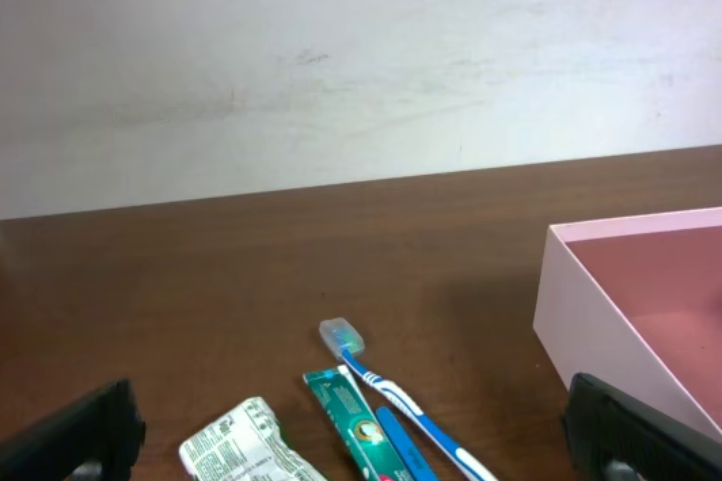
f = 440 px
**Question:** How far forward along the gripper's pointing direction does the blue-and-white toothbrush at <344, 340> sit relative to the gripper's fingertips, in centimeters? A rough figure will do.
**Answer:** 20 centimeters.

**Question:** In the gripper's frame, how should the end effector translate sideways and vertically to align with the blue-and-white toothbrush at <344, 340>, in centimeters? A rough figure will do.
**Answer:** 1 centimeter to the left; 14 centimeters down.

